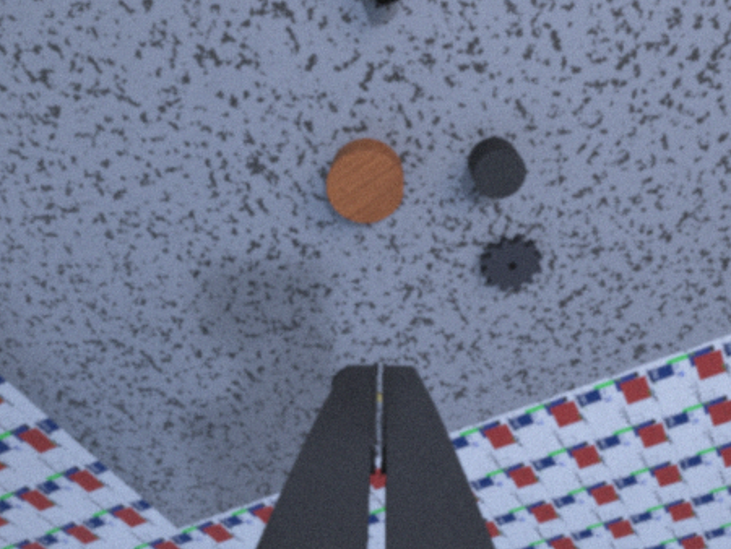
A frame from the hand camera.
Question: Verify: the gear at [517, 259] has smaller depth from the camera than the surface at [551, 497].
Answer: yep

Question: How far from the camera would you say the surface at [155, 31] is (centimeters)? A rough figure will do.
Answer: 28

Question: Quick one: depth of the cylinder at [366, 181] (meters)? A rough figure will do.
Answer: 0.30

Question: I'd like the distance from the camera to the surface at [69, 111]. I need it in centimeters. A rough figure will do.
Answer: 31

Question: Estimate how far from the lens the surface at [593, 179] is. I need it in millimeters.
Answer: 316

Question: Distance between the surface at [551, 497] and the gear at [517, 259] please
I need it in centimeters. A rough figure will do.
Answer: 143

